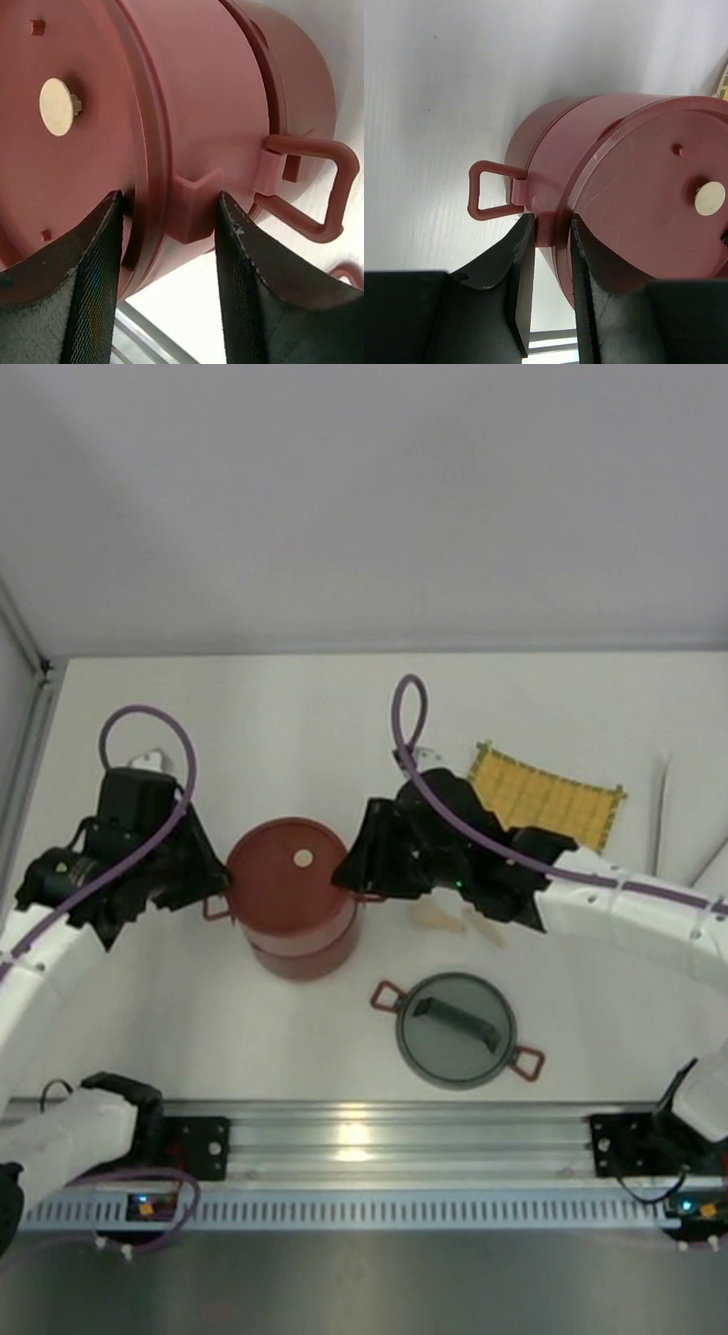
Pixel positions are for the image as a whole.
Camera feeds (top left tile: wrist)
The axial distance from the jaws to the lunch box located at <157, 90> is 9 mm.
